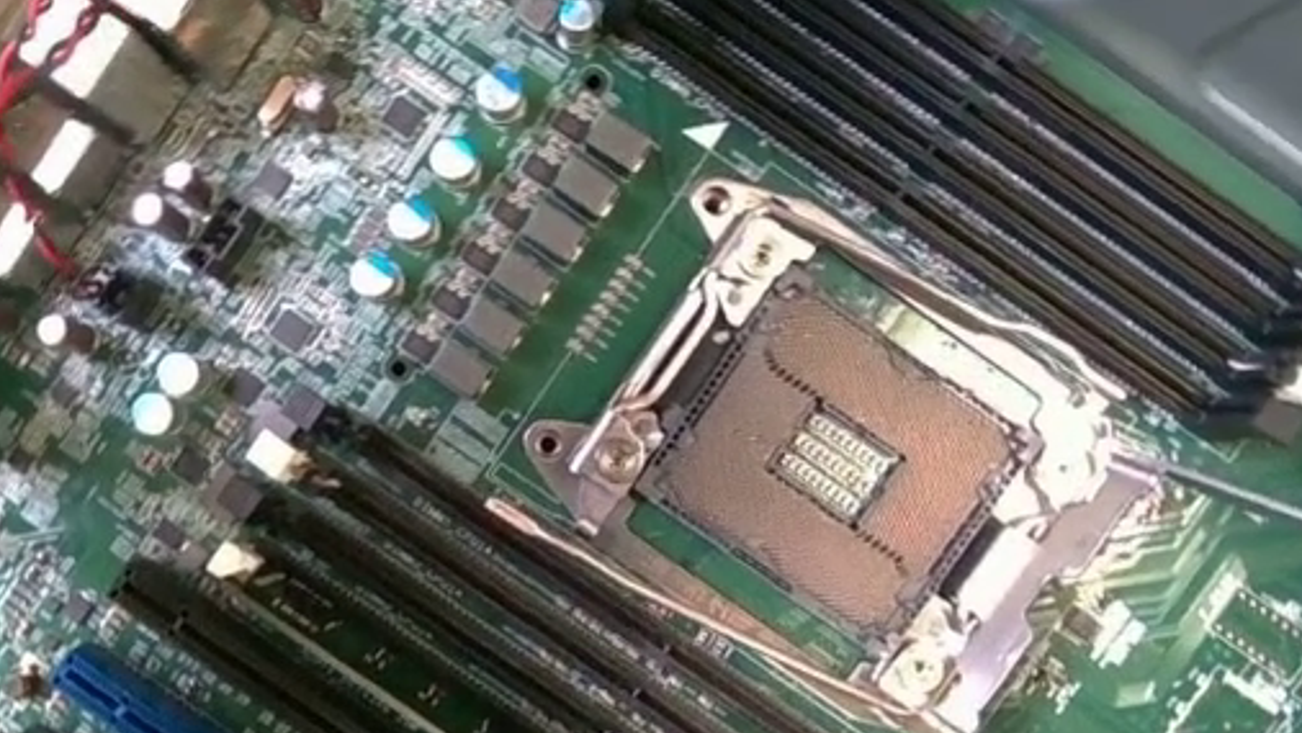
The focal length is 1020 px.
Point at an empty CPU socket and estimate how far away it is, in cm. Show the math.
Position in the image: (824, 459)
Edges: (709, 376), (962, 548)
Apparent size = sqrt((962 - 709)^2 + (548 - 376)^2) = 306 px
Real size: about 5.8 cm
Depth = focal length * real size / apparent size = 1020 * 5.8 / 306 = 19.3 cm
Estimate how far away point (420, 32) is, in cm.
19.4
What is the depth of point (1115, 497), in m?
0.182
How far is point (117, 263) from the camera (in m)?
0.197
